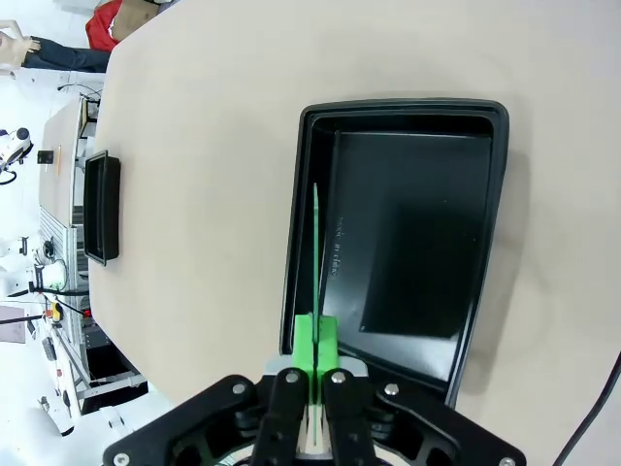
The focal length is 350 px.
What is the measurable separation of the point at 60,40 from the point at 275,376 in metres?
3.524

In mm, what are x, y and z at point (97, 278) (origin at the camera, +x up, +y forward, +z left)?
(-74, 613, 435)

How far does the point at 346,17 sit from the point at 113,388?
2.140m

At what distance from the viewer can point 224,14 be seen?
0.335 metres

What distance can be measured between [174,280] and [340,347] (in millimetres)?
247

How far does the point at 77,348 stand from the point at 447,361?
2.540m

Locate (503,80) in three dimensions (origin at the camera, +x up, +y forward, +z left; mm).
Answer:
(101, 177, -120)

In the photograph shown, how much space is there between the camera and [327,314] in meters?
0.265

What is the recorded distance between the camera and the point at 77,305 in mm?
1403

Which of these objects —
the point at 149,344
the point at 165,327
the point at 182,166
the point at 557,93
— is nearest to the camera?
the point at 557,93

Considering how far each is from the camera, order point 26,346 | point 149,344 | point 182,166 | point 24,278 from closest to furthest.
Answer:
point 182,166
point 149,344
point 24,278
point 26,346

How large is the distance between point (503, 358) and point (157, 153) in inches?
17.59

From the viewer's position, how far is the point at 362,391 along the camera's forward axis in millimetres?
98

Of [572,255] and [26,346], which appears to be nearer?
[572,255]

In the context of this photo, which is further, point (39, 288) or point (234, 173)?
point (39, 288)

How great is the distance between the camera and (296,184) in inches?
9.38

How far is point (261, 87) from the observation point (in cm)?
30.2

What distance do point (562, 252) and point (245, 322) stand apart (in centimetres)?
27.5

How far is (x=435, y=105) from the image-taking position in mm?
177

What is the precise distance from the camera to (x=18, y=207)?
2.188m

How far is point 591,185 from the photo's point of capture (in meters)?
0.150

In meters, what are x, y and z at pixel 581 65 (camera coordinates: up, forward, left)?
(0.106, 0.143, -0.163)

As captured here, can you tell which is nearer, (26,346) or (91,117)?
(26,346)
